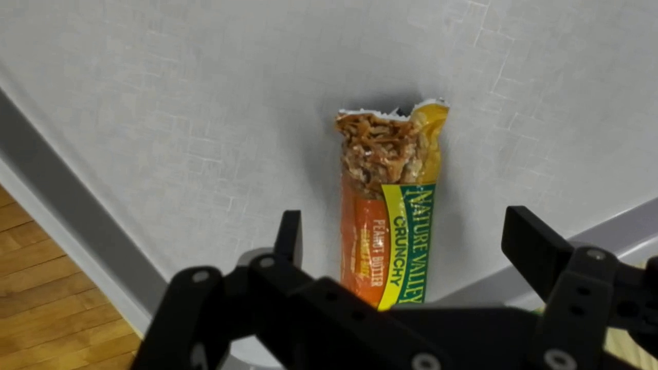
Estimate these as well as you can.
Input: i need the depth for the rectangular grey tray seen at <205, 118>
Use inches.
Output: Seen from the camera, the rectangular grey tray seen at <205, 118> lies at a depth of 6.9 in.
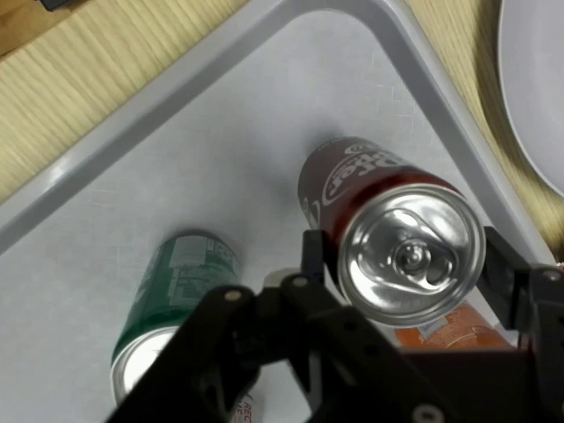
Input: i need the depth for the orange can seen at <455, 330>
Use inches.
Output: Seen from the camera, the orange can seen at <455, 330> lies at a depth of 9.8 in.
